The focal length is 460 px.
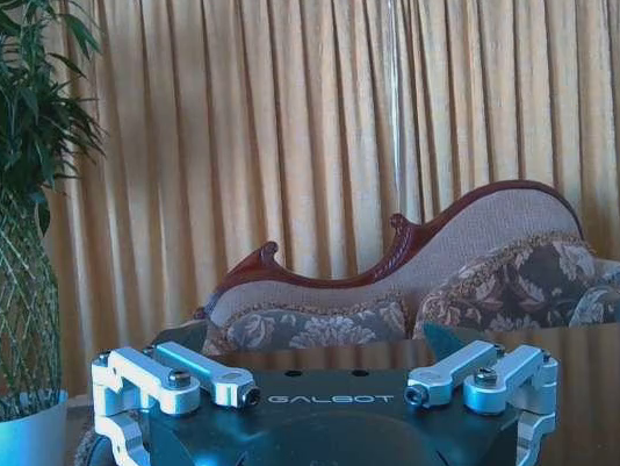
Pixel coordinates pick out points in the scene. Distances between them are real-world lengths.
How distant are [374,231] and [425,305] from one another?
2.679 feet

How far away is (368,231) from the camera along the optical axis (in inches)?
99.74

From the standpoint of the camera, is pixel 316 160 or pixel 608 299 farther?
pixel 316 160

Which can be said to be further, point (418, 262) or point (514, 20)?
point (514, 20)

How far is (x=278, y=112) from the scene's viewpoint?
2.471 m

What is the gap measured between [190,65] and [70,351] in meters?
1.695

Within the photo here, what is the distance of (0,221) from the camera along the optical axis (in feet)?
5.636

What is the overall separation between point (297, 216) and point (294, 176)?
0.730ft

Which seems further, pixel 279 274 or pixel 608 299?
pixel 279 274

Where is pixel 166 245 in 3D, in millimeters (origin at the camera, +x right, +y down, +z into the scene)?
(-792, 70, 2500)

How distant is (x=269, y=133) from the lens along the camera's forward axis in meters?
2.476

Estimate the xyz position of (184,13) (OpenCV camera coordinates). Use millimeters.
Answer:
(-678, -1181, 2408)

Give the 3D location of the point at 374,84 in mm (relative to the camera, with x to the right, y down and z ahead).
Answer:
(349, -809, 2487)

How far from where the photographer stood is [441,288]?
178.5 cm

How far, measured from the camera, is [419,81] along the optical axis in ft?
8.302

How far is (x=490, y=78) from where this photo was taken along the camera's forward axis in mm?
2574

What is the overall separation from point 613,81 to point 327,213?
178.4 cm

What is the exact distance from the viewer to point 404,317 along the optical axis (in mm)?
1800

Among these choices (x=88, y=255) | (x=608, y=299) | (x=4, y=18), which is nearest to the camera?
(x=608, y=299)

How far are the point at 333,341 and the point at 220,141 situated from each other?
4.323 ft

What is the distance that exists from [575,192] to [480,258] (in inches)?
47.10

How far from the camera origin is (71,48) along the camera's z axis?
2.369 meters

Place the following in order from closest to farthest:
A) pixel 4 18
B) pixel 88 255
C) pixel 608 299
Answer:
pixel 608 299 → pixel 4 18 → pixel 88 255
